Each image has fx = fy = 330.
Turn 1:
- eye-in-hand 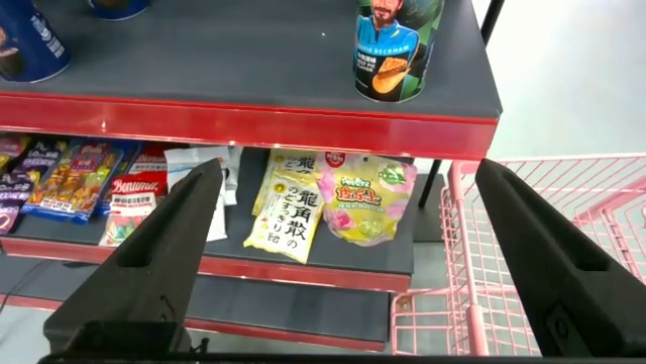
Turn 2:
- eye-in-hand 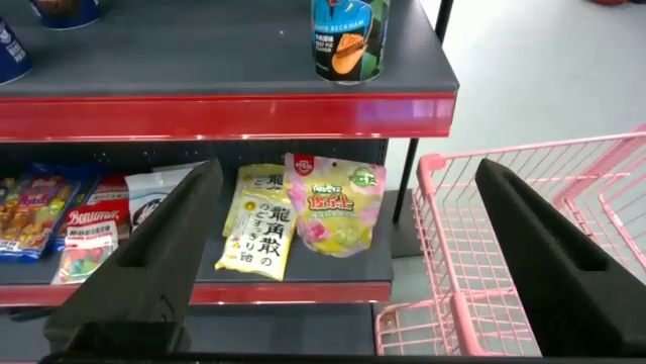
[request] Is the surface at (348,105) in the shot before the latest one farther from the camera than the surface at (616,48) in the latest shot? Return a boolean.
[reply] False
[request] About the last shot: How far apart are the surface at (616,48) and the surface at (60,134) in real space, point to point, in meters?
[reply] 3.222
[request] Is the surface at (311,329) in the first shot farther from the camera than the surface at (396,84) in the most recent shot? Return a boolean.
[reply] True
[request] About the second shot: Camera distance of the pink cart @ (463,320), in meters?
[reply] 0.345
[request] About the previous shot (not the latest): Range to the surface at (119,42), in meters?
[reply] 0.360
